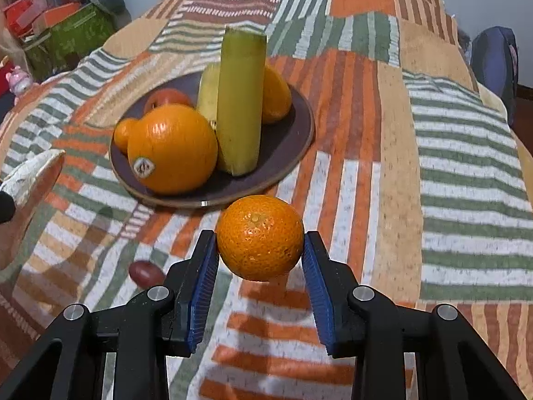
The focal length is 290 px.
Compared with the big orange at column 259, row 230, is the plate at column 284, row 141 closer to the camera or farther from it?
farther
if the fingers only open to 8 cm, is the big orange at column 259, row 230 too wide for them? True or false?
false
To put the plate at column 284, row 141 at the big orange at column 259, row 230, which way in the frame must it move? Answer with up or down.
down
